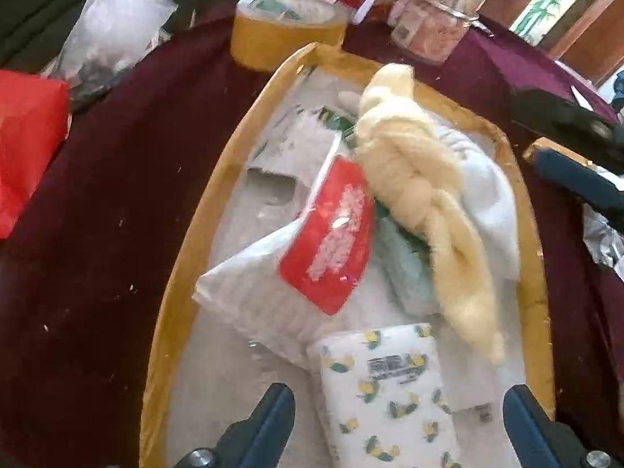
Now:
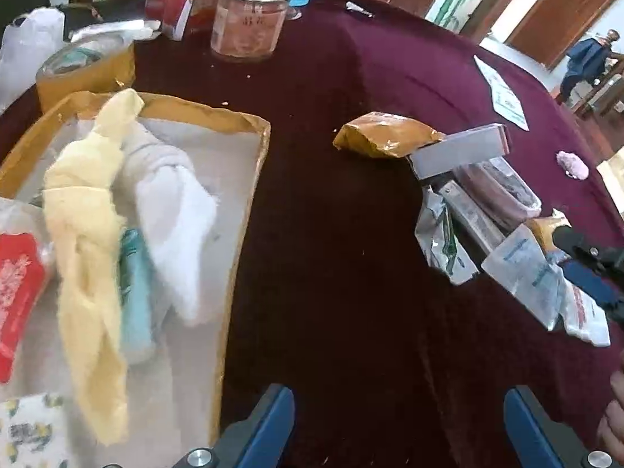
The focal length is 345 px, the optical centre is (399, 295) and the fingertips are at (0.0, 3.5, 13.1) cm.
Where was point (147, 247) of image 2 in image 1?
[473, 212]
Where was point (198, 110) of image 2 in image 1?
[445, 104]
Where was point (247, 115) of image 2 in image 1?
[486, 121]
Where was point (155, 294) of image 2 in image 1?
[488, 252]
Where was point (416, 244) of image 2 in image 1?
[584, 246]
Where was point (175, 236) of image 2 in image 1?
[499, 207]
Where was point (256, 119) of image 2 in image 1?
[494, 127]
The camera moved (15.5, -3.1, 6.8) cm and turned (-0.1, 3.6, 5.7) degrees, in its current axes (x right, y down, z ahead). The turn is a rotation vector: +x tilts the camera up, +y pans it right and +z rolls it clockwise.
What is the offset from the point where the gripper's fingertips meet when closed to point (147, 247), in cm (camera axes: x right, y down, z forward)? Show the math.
Same point in image 1: (473, 212)
Lens distortion: too large to triangulate
Depth by eye ≈ 14.6 cm
Right of the camera ≈ -13.4 cm
Down from the camera ≈ -2.5 cm
Offset = (right, down, depth) - fingertips = (-13.4, -2.5, 14.6) - (0.0, 3.5, 13.1) = (-13.4, -6.0, 1.5) cm
Between the fingers? no
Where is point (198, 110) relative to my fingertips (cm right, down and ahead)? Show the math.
Same point in image 1: (445, 104)
Lens distortion: too large to triangulate
Depth by eye ≈ 19.7 cm
Right of the camera ≈ -14.9 cm
Down from the camera ≈ -13.7 cm
Offset = (right, down, depth) - fingertips = (-14.9, -13.7, 19.7) - (0.0, 3.5, 13.1) = (-14.9, -17.2, 6.6) cm
Between the fingers? no
